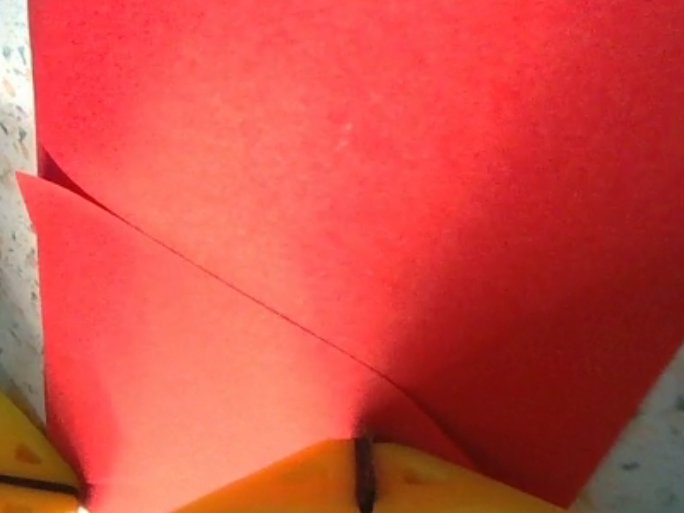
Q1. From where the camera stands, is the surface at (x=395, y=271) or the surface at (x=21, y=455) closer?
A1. The surface at (x=395, y=271).

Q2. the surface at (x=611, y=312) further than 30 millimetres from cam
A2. Yep.

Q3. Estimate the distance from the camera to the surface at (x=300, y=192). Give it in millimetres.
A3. 84 millimetres.

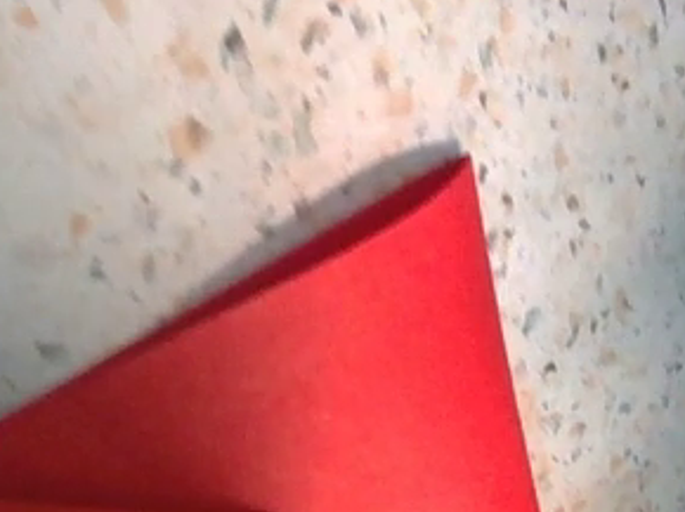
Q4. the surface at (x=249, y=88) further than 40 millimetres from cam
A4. Yep.

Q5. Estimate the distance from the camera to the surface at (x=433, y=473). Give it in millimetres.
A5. 100 millimetres.

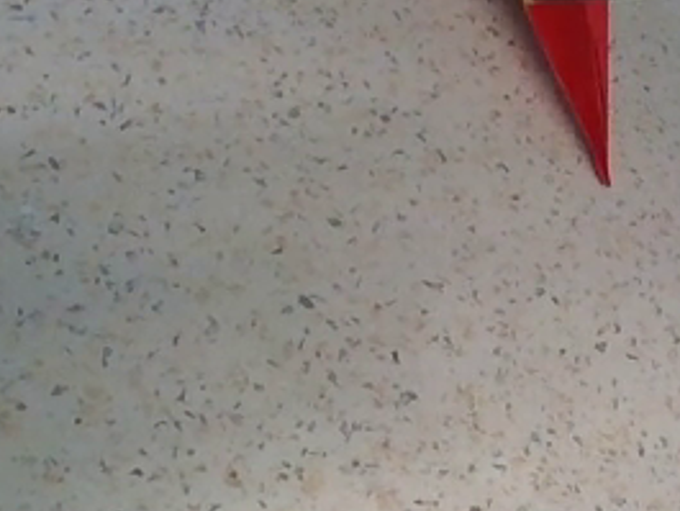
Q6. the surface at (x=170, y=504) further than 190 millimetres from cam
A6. Yep.

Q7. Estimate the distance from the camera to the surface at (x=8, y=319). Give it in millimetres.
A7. 250 millimetres.

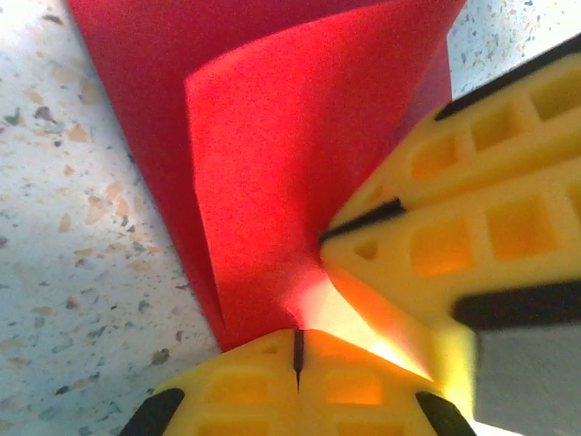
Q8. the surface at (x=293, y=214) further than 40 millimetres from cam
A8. Yep.

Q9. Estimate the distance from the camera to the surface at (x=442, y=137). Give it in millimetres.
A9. 75 millimetres.

